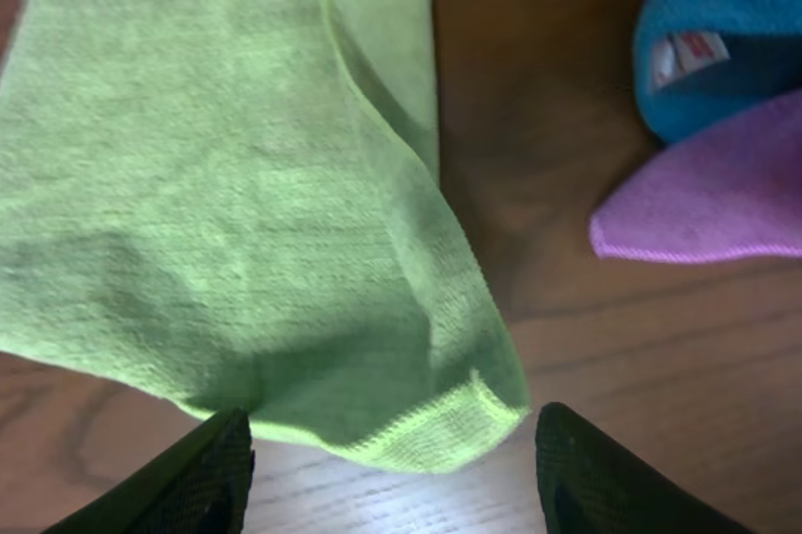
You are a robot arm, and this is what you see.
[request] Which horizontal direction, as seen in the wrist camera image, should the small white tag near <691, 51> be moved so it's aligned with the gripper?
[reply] Left.
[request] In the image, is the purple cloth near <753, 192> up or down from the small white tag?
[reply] Down.
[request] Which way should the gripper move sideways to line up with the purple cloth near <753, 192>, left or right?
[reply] Right.
